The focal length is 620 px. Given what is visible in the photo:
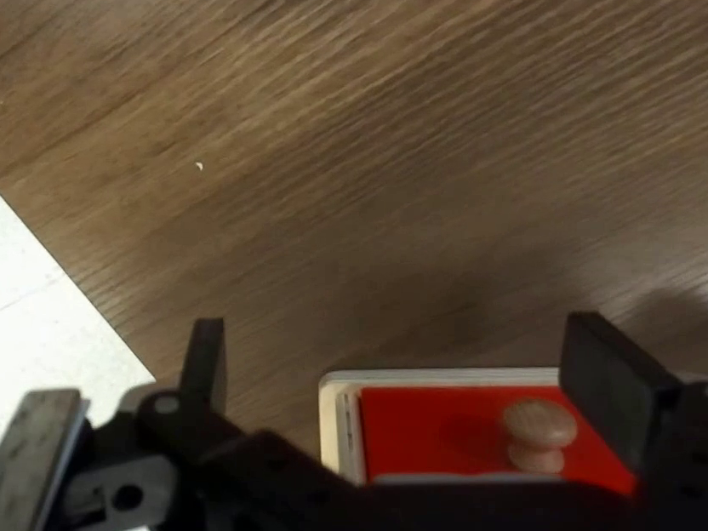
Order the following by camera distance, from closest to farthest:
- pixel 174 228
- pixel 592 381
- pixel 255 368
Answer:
1. pixel 592 381
2. pixel 174 228
3. pixel 255 368

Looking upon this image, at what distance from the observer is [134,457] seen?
107 millimetres

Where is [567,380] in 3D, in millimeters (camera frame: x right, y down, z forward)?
(55, 30, 170)

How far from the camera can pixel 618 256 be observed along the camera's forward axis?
0.254 meters

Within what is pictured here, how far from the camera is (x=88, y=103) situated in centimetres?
22.7

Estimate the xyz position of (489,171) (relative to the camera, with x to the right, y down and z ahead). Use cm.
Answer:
(5.0, -3.5, 23.8)

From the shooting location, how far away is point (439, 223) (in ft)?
0.811

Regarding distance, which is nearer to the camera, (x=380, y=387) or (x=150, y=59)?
(x=150, y=59)

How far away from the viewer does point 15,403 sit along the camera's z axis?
112.7 centimetres

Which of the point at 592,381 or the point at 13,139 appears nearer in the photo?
the point at 592,381

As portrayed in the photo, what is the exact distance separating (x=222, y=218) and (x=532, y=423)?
5.35 inches

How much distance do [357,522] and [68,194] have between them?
8.23 inches

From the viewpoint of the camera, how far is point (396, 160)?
236mm

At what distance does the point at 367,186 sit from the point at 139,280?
0.342 ft

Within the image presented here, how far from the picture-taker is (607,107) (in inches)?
9.01

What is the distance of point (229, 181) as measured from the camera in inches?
9.43

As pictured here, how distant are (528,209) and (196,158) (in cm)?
12.8
